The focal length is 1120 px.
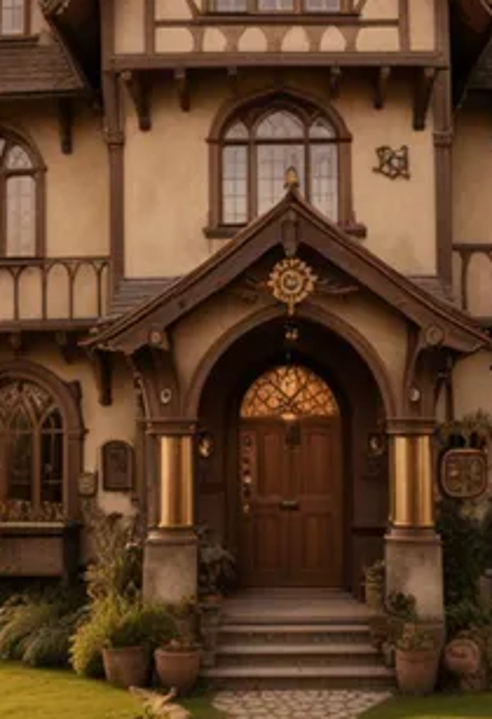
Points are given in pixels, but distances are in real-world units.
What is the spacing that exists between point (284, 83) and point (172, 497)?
6543 mm

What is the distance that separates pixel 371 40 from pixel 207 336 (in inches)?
207

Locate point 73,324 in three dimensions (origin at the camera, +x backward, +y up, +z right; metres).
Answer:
(-17.85, 0.58, -2.73)

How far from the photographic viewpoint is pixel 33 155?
62.0 feet

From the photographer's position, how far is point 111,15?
16.8 m

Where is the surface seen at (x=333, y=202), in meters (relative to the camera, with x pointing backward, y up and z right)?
(-17.20, 2.45, 1.37)

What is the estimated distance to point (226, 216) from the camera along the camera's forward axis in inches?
683

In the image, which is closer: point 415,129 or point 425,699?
point 425,699

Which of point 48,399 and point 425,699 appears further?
point 48,399

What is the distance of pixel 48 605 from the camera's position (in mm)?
17089

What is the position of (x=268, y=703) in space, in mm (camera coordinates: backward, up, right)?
(-14007, -4171, 282)

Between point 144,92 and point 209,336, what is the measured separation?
4.12 metres

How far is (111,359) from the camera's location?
18487mm

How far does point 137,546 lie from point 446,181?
718 cm

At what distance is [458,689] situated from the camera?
14501mm

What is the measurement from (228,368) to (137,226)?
272 cm

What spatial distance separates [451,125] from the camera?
1707 cm

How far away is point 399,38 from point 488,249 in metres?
3.82

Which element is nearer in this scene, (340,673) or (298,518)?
(340,673)

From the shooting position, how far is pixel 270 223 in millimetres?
15073

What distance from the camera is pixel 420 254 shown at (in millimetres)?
16963
